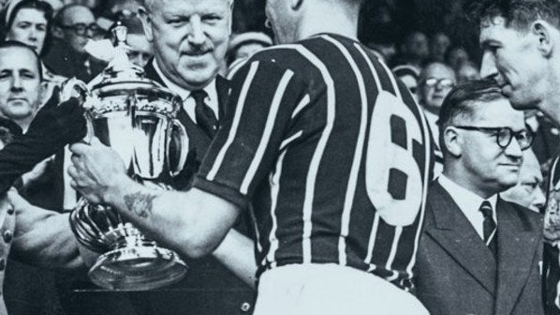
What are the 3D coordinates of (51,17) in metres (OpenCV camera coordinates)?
(-1.03, -0.63, 6.66)

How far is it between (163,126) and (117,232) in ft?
1.01

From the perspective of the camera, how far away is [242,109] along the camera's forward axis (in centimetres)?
287

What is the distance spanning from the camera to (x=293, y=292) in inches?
109

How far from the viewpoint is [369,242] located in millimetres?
2831

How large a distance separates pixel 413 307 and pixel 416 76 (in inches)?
222

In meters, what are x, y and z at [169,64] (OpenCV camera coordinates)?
(-0.34, -0.28, 4.54)

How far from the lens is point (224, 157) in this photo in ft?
9.32

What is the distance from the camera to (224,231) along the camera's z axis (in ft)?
9.34

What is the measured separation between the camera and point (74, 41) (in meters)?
7.08

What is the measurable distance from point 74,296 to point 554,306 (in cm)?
163

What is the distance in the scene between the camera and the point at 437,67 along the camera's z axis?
843 centimetres

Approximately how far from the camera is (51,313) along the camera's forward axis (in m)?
4.37

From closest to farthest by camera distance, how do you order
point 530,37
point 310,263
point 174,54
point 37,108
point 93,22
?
1. point 310,263
2. point 530,37
3. point 174,54
4. point 37,108
5. point 93,22

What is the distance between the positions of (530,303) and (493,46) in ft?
4.58

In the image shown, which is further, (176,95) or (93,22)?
(93,22)

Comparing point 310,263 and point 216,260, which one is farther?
point 216,260

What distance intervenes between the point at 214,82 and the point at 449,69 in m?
4.11

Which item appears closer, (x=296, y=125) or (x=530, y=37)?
(x=296, y=125)

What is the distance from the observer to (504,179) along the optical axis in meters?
4.91

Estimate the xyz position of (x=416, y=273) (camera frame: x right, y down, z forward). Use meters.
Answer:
(0.42, 0.36, 4.63)

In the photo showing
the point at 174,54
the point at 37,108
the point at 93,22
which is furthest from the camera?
the point at 93,22

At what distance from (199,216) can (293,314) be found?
10.8 inches
